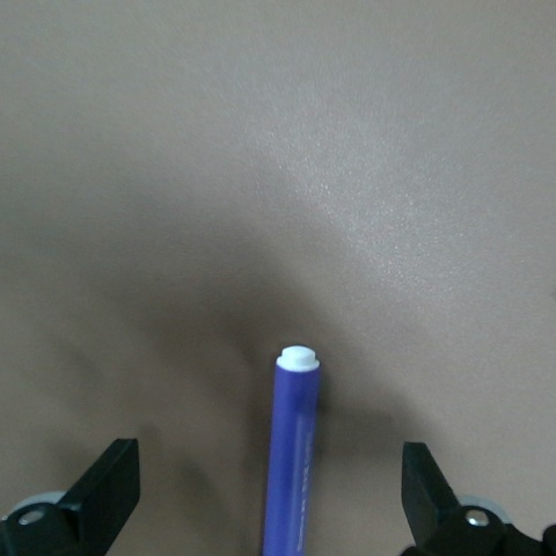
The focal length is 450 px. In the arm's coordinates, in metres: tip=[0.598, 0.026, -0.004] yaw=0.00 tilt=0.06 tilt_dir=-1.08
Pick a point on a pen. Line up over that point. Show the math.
Pen: pixel (291, 458)
Spot straight below the gripper: (271, 452)
Error right in the picture ≈ 0.007 m
Error up in the picture ≈ -0.001 m
Picture right, in the arm's axes = (cos(yaw), sin(yaw)) = (cos(0.00), sin(0.00)) = (1.000, 0.000)
Picture up, in the arm's axes = (-sin(yaw), cos(yaw)) = (0.000, 1.000)
Move = error right × picture right + error up × picture up = 0.007 × (1.000, 0.000) + (-0.001) × (0.000, 1.000) = (0.007, -0.001) m
Goal = tip + move = (0.598, 0.026) + (0.007, -0.001) = (0.605, 0.025) m
Length of the move = √(0.007² + (-0.001)²) = 0.007 m
Lined up to begin with (within 0.02 m)? 0.007 < 0.02, so yes
